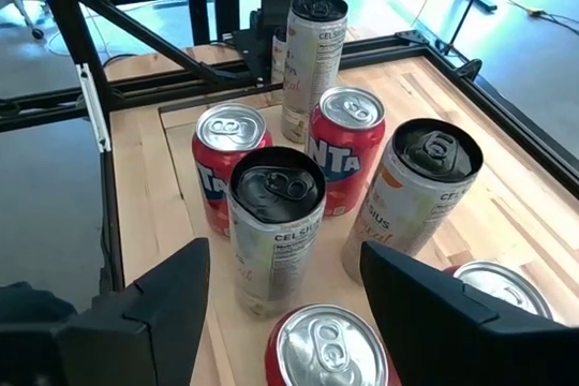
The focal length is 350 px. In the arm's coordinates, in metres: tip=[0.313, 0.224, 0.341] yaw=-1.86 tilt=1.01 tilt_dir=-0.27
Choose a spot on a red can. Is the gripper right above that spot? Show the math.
Red can: at (327, 345)
Where the gripper would land: (287, 332)
Gap right in the picture ≈ 0.020 m
Gap up in the picture ≈ -0.008 m
Picture right, in the arm's axes = (cos(yaw), sin(yaw)) = (cos(-1.86), sin(-1.86)) = (-0.285, -0.958)
Picture up, in the arm's axes = (-sin(yaw), cos(yaw)) = (0.958, -0.285)
Move = gap right · picture right + gap up · picture up = 0.020 · (-0.285, -0.958) + (-0.008) · (0.958, -0.285) = (-0.013, -0.017) m
Target = tip + move = (0.313, 0.224) + (-0.013, -0.017) = (0.300, 0.207) m
Length of the move = √((-0.013)² + (-0.017)²) = 0.021 m
Lined up (within 0.02 m)? 0.021 ≥ 0.02, so no
